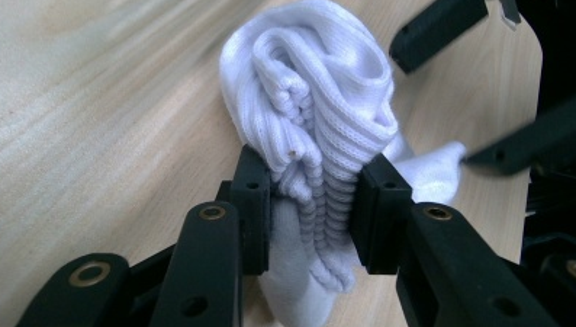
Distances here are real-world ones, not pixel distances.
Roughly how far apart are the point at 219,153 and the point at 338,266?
0.187 ft

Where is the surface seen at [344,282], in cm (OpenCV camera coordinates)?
(1.8, 3.7, 9.8)

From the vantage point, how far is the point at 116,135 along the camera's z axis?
0.100 m

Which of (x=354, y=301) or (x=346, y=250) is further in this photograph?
(x=354, y=301)

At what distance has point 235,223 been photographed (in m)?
0.068

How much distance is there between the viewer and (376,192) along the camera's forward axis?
0.078 m

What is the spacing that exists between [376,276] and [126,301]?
0.339ft

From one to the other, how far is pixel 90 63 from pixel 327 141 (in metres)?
0.082

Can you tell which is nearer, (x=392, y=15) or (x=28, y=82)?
(x=28, y=82)

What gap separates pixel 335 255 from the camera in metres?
0.098

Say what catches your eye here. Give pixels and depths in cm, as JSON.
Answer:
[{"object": "ribbed folds", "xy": [319, 85], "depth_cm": 8.5}]

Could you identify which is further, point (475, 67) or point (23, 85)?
point (475, 67)

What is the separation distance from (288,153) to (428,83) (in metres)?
0.142

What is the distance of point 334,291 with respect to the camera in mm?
98

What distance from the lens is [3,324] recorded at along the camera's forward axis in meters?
0.076

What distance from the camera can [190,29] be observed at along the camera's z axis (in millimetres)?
124

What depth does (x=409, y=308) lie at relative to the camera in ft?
0.231

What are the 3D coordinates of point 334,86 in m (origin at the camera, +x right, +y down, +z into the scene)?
(0.012, -0.021, 0.085)
